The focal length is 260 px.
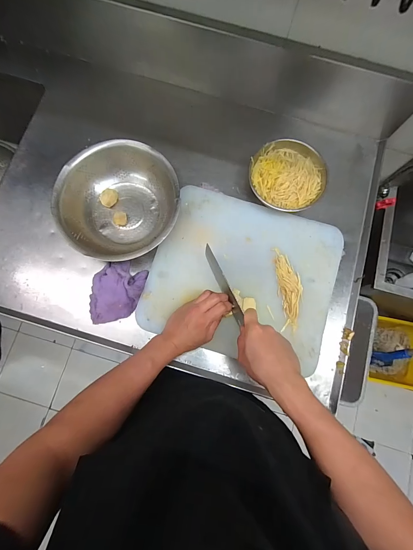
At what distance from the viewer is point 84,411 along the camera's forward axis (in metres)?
0.336

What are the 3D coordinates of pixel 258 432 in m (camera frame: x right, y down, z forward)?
(0.060, 0.185, 0.302)

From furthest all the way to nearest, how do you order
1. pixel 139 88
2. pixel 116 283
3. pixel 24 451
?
pixel 139 88 > pixel 116 283 > pixel 24 451

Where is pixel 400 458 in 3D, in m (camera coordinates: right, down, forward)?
(0.976, 0.928, 1.306)

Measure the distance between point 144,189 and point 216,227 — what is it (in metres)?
0.199

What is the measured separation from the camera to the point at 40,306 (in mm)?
564

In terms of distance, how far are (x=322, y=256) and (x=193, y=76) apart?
1.896 ft

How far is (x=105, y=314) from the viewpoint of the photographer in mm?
544

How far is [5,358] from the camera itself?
1341 millimetres

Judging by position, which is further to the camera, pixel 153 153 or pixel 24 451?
pixel 153 153

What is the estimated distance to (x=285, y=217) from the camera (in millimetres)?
597

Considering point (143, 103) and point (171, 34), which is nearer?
point (171, 34)

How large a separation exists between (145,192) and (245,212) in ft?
0.792

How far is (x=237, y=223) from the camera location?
592mm

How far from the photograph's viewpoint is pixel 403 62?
1.686 feet

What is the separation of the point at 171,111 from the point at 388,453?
71.12 inches

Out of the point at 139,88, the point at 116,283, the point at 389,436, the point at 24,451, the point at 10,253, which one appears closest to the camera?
the point at 24,451

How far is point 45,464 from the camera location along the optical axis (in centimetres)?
27.7

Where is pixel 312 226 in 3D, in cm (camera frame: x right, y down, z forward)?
(24.4, -11.1, 59.3)

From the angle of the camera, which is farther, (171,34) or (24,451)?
(171,34)

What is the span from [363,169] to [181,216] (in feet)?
1.598

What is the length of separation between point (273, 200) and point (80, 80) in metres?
0.599

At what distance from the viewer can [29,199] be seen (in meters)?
0.608
